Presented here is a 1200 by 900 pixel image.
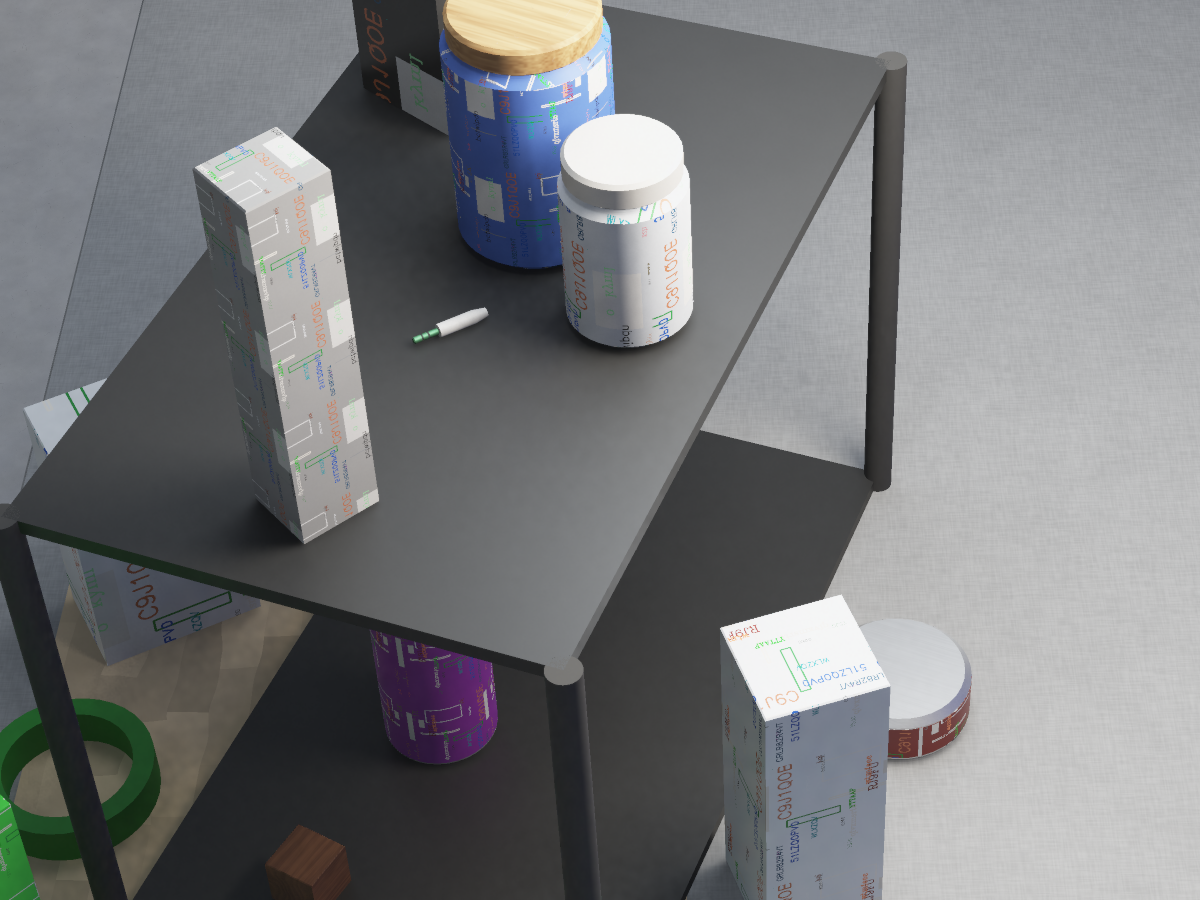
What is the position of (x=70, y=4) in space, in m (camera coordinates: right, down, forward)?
(-0.691, -0.581, 3.529)

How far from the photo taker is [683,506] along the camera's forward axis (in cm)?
170.5

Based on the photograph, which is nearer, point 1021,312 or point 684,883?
point 684,883

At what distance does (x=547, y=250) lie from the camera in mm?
1366

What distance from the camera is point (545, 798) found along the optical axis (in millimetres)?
1542

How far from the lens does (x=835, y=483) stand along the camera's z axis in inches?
67.45

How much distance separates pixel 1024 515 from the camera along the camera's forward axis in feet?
5.567

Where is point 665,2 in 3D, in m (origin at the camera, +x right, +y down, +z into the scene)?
(0.051, -0.350, 2.117)

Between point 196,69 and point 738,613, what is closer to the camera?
point 738,613

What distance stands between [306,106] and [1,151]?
1369mm

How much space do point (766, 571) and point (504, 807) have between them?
0.237 metres

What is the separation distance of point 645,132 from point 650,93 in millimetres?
200

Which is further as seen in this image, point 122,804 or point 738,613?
point 738,613

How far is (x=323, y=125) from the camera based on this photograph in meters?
1.478

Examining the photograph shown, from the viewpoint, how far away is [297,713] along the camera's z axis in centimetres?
159.6

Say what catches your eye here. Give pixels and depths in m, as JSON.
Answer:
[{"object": "box", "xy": [804, 755], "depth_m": 1.364}, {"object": "jar", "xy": [625, 231], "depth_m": 1.276}]

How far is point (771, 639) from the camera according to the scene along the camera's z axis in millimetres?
1373

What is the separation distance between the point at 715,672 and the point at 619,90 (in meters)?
0.354
